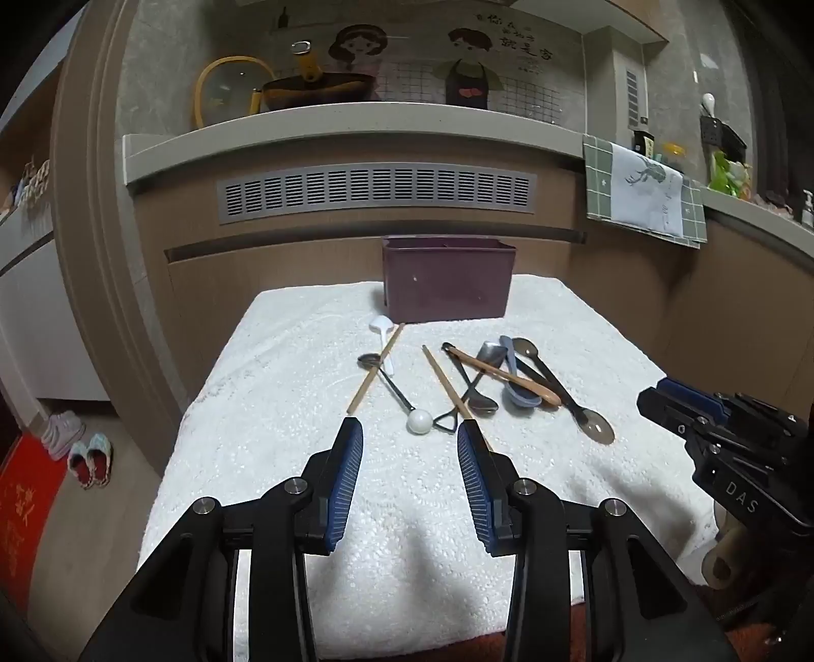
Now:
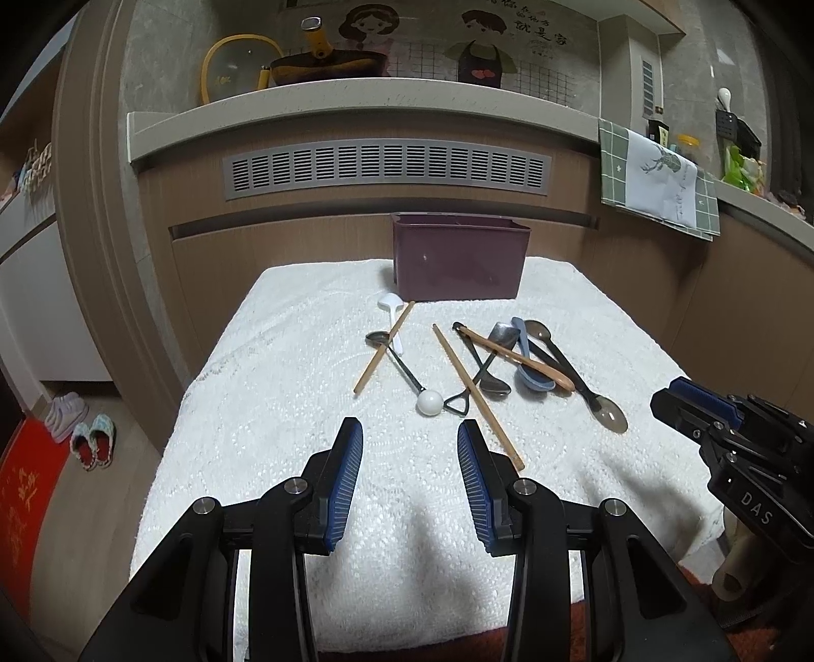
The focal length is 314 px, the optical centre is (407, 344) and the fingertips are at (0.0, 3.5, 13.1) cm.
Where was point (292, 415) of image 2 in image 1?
[288, 435]
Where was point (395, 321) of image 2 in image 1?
[386, 342]
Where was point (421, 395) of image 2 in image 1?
[411, 414]
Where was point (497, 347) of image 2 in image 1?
[485, 365]
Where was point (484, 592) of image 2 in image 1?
[475, 599]
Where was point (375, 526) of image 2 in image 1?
[369, 539]
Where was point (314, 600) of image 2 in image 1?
[312, 607]
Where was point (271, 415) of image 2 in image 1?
[268, 435]
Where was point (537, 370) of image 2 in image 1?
[524, 387]
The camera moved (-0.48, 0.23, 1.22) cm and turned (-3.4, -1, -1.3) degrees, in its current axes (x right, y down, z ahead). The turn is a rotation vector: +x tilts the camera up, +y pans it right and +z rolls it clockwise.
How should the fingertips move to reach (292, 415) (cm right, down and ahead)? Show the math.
Match in image 1: (288, 435)
Lens distortion: small
Without the rotation = (288, 435) rotated by (3.4, 1, 1.3) degrees = (294, 412)
Disparity in y = 412 - 415 = -3 px, too small to triangulate
Depth by eye: about 25.2 cm
Right of the camera: about -9.9 cm
Down from the camera: about 6.1 cm
Offset = (right, down, depth) - fingertips = (-9.9, 6.1, 25.2) - (0.0, 3.5, 13.1) = (-9.9, 2.6, 12.1) cm
Between the fingers? no
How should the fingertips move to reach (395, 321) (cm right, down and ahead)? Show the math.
Match in image 1: (386, 342)
Lens distortion: small
Without the rotation = (386, 342) rotated by (3.4, 1, 1.3) degrees = (392, 323)
Disparity in x = 392 - 395 = -3 px, too small to triangulate
Depth by eye: about 38.0 cm
Right of the camera = (x - centre x) * depth / focal length = (395 - 407) * 38.0 / 314 = -1.5 cm
Down from the camera = (y - centre y) * depth / focal length = (321 - 344) * 38.0 / 314 = -2.8 cm
Offset = (right, down, depth) - fingertips = (-1.5, -2.8, 38.0) - (0.0, 3.5, 13.1) = (-1.5, -6.3, 24.9) cm
Between the fingers? no
